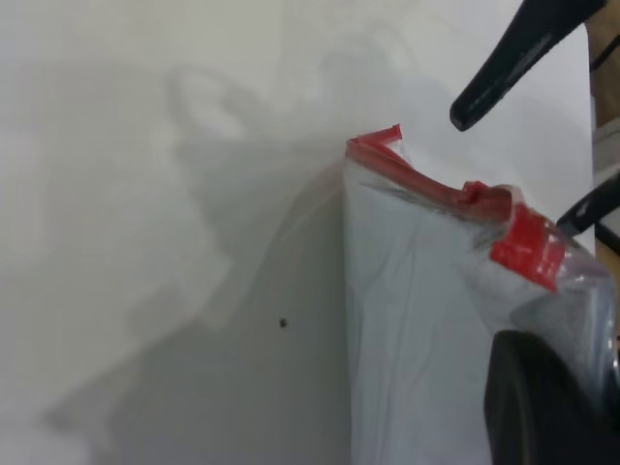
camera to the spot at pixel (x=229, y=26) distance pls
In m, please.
0.331 m

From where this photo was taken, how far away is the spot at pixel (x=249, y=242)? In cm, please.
29.4 cm

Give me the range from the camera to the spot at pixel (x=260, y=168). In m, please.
0.312 m

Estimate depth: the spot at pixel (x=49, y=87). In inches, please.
10.2 in

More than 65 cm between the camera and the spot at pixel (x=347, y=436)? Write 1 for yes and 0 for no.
0

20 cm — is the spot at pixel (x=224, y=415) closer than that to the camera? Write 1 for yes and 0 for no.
0

